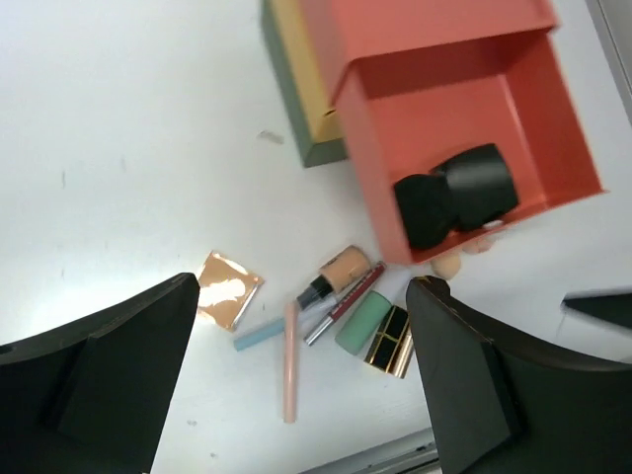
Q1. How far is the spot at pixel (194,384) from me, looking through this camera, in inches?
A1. 16.3

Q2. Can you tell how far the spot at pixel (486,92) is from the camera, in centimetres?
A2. 36.4

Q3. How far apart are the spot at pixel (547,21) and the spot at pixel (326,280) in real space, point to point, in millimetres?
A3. 307

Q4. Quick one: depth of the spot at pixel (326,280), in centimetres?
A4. 43.3

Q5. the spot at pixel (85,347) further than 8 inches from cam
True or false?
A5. false

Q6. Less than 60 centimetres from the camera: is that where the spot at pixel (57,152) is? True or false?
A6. true

